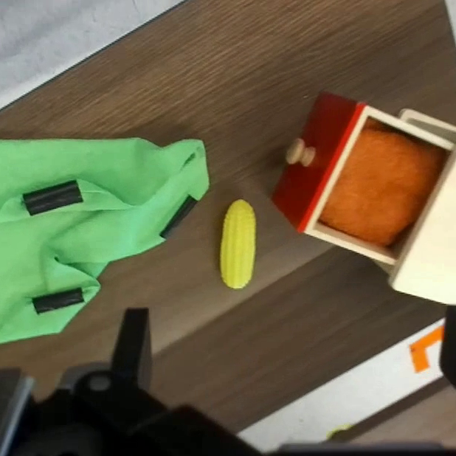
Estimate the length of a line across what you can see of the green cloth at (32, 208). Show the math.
Real size ~ 18.4 cm
Edge pixels: (32, 140), (33, 335)
Size in the image = sqrt((33 - 32)**2 + (335 - 140)**2) = 195 px
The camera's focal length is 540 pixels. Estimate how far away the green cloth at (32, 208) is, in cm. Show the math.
Depth = focal length * real size / size in the image = 540 * 18.4 / 195 = 51.0 cm
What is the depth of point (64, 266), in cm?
50.3
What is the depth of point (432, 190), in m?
0.417
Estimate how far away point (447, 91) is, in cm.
51.3
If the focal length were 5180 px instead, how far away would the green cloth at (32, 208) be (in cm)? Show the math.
Depth = focal length * real size / size in the image = 5180 * 18.4 / 195 = 488.8 cm
